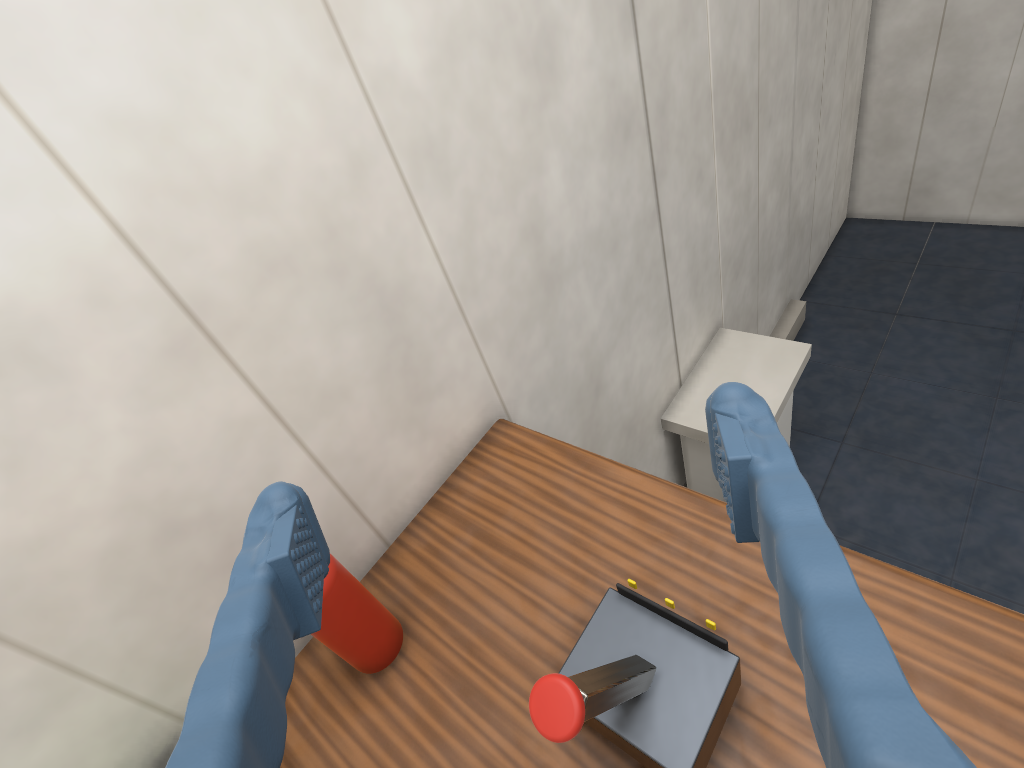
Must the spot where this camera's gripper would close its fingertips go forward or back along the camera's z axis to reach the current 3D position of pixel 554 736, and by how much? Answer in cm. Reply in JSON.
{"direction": "forward", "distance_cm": 14.4}

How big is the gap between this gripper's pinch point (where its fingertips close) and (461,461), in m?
0.59

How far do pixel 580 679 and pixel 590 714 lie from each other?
2.0 centimetres

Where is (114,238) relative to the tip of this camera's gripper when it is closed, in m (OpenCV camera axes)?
(-0.286, -0.134, 0.218)

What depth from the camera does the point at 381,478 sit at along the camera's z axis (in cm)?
64.6

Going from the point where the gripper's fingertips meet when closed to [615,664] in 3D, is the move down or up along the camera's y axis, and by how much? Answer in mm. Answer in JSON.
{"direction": "down", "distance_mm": 180}

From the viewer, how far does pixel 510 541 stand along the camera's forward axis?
2.094 feet

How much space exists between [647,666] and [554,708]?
13.8 cm

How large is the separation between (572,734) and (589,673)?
60 millimetres

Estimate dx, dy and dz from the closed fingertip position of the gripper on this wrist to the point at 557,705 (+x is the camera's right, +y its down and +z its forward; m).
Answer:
(0.027, 0.161, 0.148)

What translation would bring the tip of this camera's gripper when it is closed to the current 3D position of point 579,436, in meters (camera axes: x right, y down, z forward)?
(0.123, 0.066, 0.815)

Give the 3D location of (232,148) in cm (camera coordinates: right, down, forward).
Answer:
(-22.4, -18.9, 43.7)

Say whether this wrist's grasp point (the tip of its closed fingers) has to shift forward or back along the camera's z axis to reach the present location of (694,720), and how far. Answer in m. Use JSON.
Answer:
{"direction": "forward", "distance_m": 0.235}

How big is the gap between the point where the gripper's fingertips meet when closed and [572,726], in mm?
221

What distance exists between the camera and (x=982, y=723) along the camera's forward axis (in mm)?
407

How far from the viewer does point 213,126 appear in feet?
1.39

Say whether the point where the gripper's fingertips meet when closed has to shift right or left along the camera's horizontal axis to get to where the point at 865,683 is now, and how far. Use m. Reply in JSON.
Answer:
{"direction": "right", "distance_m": 0.048}

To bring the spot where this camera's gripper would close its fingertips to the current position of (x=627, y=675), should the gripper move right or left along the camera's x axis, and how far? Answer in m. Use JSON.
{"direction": "right", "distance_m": 0.084}

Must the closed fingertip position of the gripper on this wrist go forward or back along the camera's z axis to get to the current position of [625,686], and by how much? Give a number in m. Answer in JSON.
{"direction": "forward", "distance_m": 0.212}

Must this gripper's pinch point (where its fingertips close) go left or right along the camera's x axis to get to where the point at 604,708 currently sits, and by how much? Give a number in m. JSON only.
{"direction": "right", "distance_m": 0.062}
